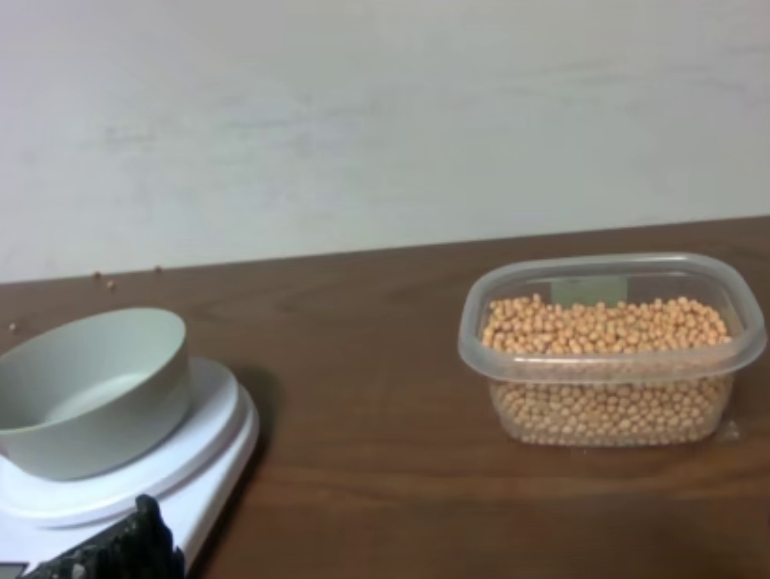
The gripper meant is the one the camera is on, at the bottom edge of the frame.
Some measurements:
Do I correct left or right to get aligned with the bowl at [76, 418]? left
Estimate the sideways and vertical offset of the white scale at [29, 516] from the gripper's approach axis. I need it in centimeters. 22.2 cm to the left / 14.4 cm down
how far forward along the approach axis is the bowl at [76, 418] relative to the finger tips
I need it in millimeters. approximately 174 mm
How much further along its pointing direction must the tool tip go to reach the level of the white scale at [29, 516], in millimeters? approximately 169 mm
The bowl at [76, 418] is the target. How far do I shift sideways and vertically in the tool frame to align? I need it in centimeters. 18.6 cm to the left / 8.8 cm down
